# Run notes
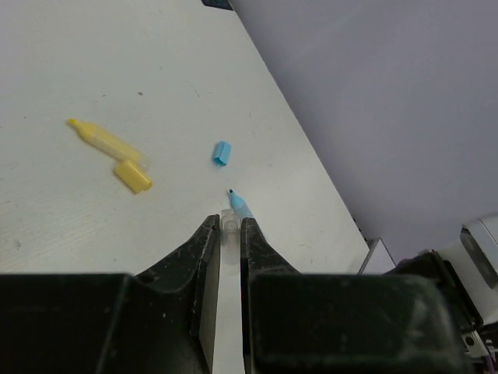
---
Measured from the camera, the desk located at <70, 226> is 312 millimetres away.
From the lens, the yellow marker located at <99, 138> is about 357 millimetres away.
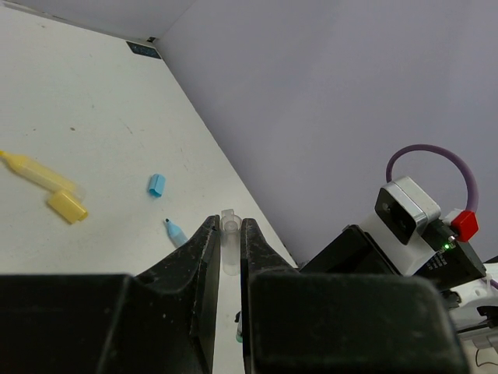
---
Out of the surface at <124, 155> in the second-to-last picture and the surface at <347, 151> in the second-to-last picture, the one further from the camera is the surface at <347, 151> in the second-to-last picture.
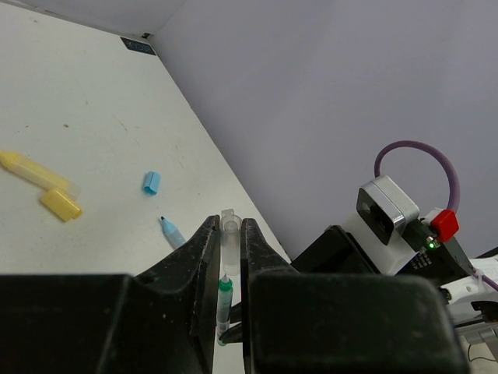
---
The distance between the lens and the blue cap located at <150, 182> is 502 millimetres.
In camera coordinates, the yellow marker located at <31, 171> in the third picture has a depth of 350 millimetres.
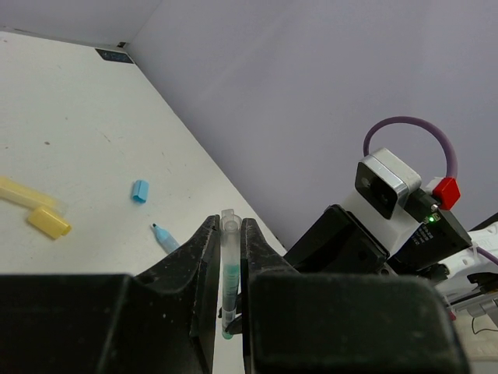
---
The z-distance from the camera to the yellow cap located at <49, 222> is 356 millimetres.
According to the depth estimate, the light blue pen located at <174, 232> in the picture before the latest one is 491 millimetres from the camera.
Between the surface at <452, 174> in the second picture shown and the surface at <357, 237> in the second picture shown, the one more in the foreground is the surface at <357, 237> in the second picture shown.
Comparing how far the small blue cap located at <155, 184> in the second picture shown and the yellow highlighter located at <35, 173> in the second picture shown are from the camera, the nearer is the yellow highlighter.
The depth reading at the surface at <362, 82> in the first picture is 676 millimetres.
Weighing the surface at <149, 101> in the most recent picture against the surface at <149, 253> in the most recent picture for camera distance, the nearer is the surface at <149, 253> in the most recent picture.
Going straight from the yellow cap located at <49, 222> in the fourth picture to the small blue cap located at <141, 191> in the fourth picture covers 164 millimetres.
